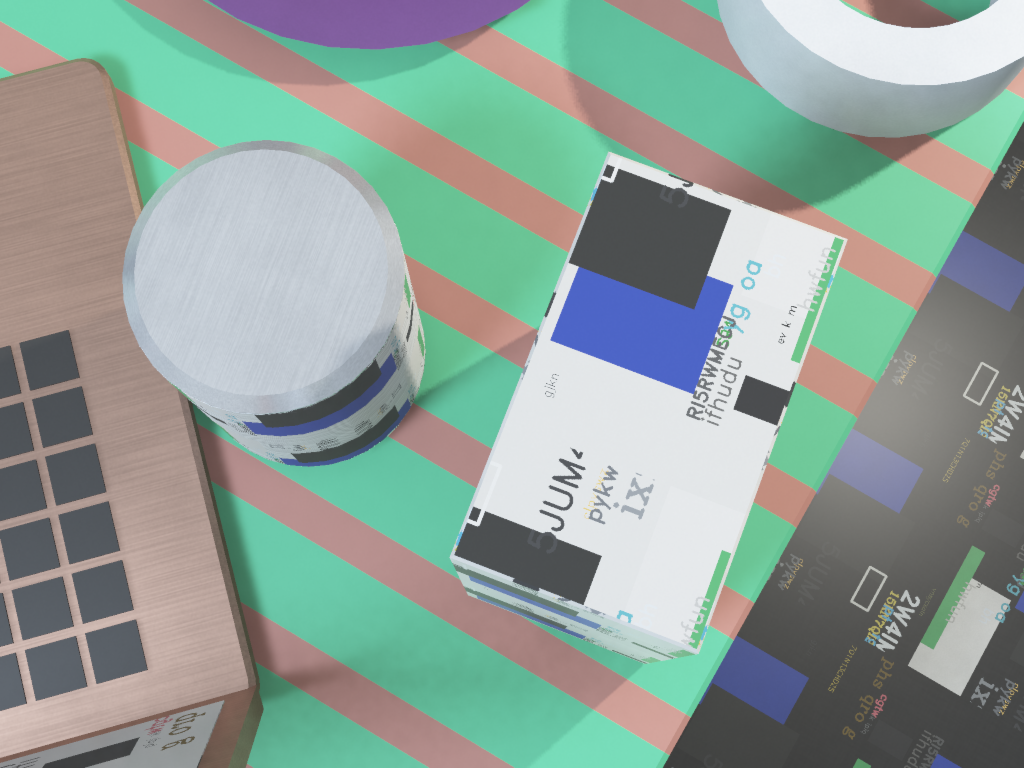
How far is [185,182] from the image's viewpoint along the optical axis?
16.81 inches

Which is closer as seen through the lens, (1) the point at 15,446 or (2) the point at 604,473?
(2) the point at 604,473

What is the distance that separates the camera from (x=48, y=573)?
19.91 inches

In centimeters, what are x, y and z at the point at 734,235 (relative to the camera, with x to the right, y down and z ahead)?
(5.2, -3.5, 38.0)

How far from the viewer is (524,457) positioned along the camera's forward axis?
37.1 cm

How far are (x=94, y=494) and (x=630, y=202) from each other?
0.22 metres

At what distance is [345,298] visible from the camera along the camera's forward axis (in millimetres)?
421

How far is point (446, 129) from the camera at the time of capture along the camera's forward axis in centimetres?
54.5

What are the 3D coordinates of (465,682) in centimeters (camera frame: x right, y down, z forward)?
(-1.5, 9.4, 51.1)

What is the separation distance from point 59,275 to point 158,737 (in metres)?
0.15

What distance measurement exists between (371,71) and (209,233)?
0.474 ft

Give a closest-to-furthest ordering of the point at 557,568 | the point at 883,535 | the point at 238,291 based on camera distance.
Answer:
the point at 557,568
the point at 238,291
the point at 883,535

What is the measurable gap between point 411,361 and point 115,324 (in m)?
0.10

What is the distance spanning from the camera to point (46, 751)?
1.593 ft

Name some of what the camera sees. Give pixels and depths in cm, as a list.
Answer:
- box (646, 413): 37.3 cm

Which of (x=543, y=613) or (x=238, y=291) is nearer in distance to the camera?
(x=238, y=291)

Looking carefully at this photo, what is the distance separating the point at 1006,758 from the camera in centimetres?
116.0

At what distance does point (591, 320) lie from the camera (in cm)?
37.7
